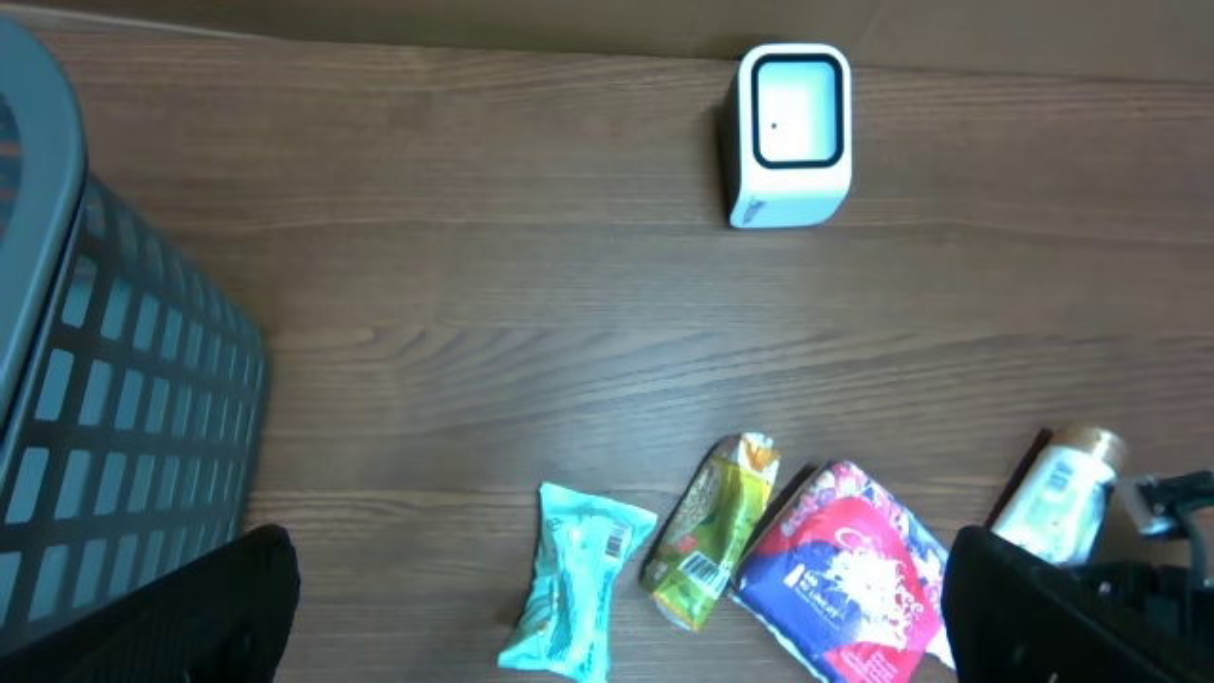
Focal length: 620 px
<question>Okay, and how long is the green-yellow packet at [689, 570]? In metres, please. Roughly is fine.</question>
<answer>It measures roughly 0.14 m.</answer>
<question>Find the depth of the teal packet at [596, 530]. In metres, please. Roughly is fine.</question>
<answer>About 0.43 m.</answer>
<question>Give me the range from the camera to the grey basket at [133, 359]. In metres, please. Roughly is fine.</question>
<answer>It's 0.27 m away.</answer>
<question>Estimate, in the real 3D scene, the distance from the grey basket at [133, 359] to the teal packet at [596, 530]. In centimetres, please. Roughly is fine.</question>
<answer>I get 29 cm.</answer>
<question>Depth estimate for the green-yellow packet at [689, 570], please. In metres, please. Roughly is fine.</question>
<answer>0.40 m from the camera.</answer>
